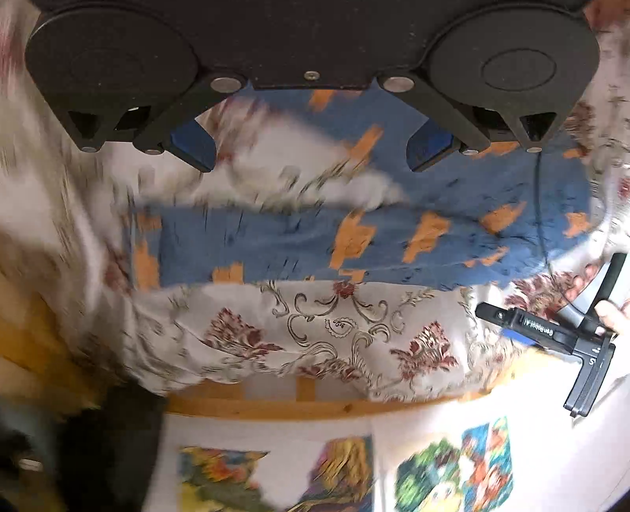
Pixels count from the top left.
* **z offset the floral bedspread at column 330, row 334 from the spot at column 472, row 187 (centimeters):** 21.6
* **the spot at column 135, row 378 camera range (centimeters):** 42.4
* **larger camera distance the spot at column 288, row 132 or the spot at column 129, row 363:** spot at column 129, row 363
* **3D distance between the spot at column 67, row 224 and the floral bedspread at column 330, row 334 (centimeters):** 44.4
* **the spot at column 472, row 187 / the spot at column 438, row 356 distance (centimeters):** 38.7
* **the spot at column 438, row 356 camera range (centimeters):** 53.0
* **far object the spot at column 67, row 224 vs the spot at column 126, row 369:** spot at column 126, row 369
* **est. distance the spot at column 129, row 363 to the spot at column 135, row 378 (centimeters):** 5.0
